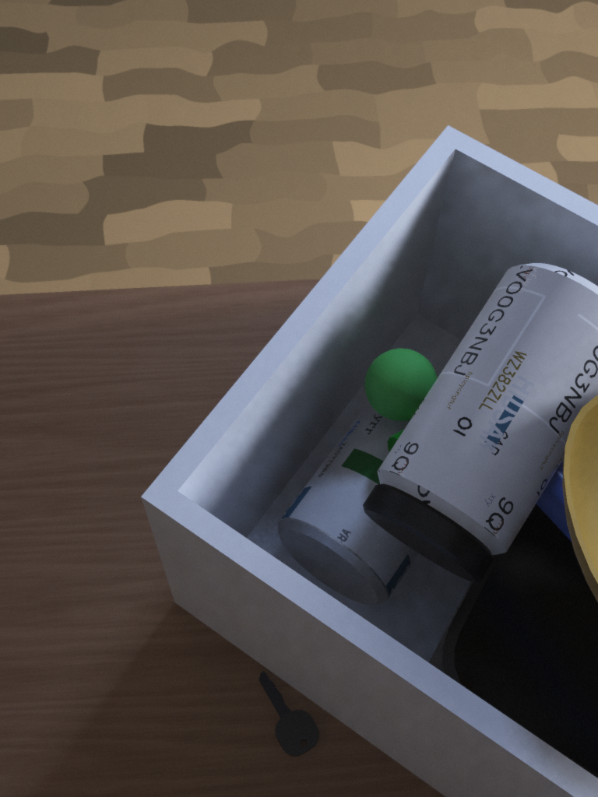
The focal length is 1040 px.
camera range to the key at x=290, y=722 = 57.8 cm
closest between the jar at x=493, y=423 and the point at x=87, y=543 = The jar at x=493, y=423
the ball at x=399, y=383 depth from viewpoint = 55.2 cm
farther item, the point at x=280, y=136 vs the point at x=343, y=756 = The point at x=280, y=136
